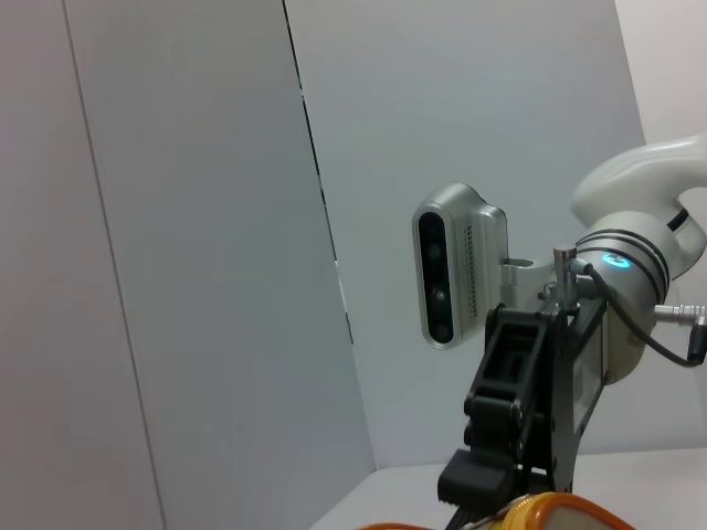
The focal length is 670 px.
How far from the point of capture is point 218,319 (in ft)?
2.207

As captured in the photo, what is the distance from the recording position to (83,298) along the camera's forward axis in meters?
0.529

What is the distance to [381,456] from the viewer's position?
2.979 feet

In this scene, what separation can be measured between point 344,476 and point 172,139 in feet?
1.475

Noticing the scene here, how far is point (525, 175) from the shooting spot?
2.682 feet

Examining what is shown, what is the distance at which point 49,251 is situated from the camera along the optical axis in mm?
509

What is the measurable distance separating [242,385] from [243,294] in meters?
0.098

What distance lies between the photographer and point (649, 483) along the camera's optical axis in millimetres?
676

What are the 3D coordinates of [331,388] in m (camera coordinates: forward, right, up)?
(0.847, -0.018, -0.151)

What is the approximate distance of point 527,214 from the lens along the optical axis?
81.8 cm

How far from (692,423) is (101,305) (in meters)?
0.635

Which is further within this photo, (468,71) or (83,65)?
(468,71)

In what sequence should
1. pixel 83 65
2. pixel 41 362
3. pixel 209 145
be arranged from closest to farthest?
1. pixel 41 362
2. pixel 83 65
3. pixel 209 145

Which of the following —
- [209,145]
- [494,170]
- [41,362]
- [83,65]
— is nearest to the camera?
[41,362]

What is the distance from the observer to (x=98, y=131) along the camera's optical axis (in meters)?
0.580

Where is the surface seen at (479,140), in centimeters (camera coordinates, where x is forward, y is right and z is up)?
(83.9, 16.6, 15.9)

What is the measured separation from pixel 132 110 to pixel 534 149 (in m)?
0.463

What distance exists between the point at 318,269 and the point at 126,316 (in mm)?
347

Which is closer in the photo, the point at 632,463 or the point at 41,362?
the point at 41,362

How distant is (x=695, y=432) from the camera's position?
75.5cm

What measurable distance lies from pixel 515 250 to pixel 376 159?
21.9 cm

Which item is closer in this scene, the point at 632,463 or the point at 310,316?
the point at 632,463

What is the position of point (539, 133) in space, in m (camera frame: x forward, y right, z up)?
(0.809, 0.231, 0.162)
